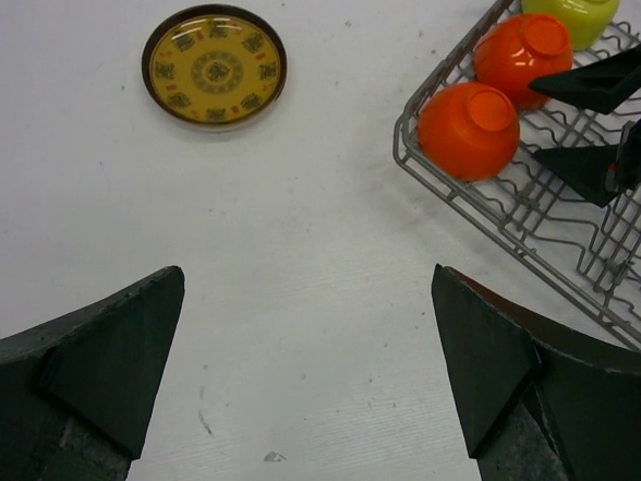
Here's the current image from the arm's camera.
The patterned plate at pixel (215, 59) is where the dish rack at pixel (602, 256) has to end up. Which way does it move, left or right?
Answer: left
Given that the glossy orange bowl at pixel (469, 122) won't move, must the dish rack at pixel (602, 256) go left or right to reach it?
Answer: left
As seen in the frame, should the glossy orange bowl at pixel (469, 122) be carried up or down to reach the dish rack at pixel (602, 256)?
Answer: down
